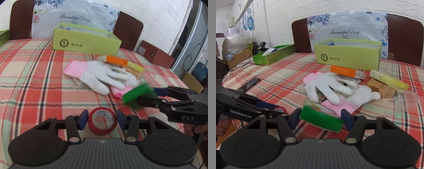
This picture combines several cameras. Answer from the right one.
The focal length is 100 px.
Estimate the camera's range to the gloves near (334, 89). About 24.7 cm
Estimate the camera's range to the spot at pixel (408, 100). About 15.4 cm
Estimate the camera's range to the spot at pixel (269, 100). About 28.1 cm
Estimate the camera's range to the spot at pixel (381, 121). About 7.4 cm
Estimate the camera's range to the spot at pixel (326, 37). About 58.0 cm
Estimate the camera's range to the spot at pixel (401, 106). About 16.6 cm
